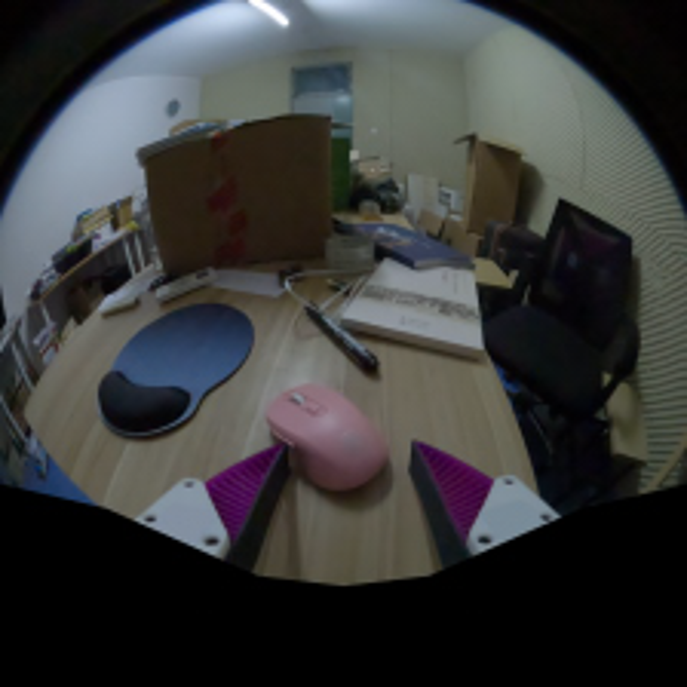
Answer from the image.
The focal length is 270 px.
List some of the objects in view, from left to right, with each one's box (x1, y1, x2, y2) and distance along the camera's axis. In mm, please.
- dark blue mouse pad: [98, 304, 255, 439], 256 mm
- cardboard box: [144, 113, 331, 273], 439 mm
- pink computer mouse: [267, 383, 390, 491], 166 mm
- black pen: [304, 304, 380, 374], 271 mm
- clear plastic container: [325, 236, 374, 270], 454 mm
- dark blue book: [334, 221, 475, 270], 544 mm
- white book: [340, 258, 485, 359], 344 mm
- cardboard box: [417, 209, 445, 239], 2437 mm
- cardboard box: [442, 215, 482, 258], 2104 mm
- cardboard box: [454, 135, 521, 236], 1355 mm

